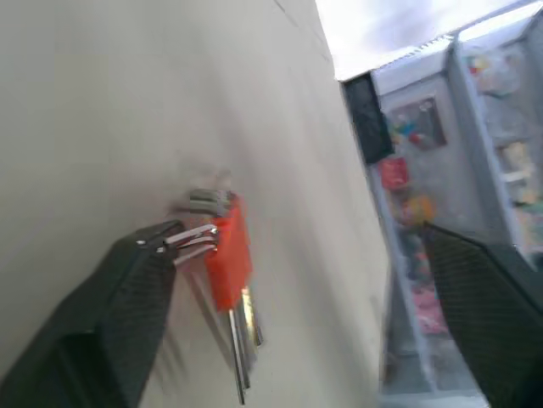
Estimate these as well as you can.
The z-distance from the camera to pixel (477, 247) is 3 in.
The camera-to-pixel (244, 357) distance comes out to 5 in.
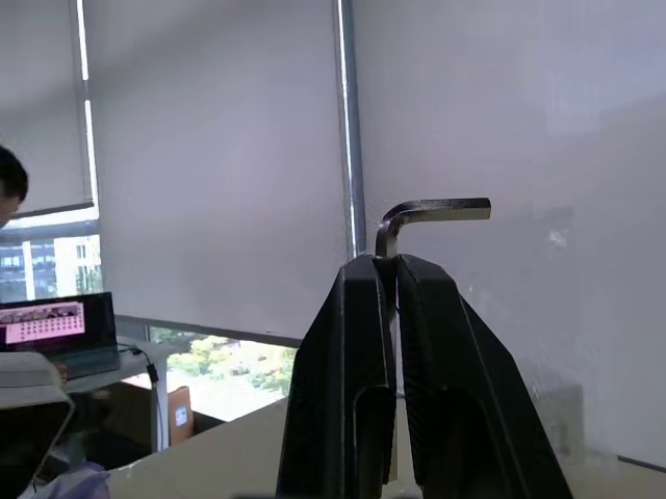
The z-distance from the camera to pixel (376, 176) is 32 in.
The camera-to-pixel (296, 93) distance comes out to 35 in.
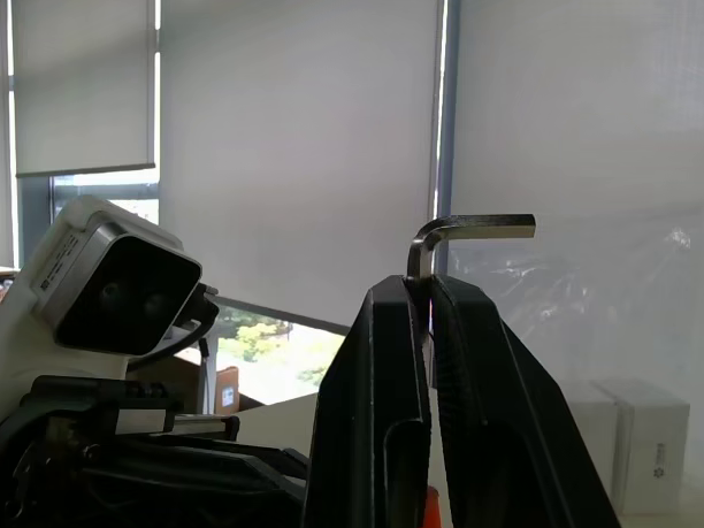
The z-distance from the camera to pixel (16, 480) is 5 in.
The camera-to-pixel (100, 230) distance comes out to 5 in.
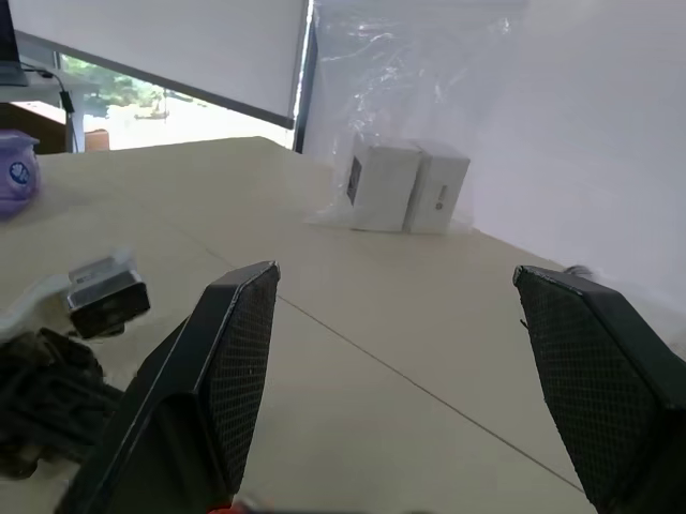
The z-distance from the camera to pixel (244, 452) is 3 in.
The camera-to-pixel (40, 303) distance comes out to 8 in.
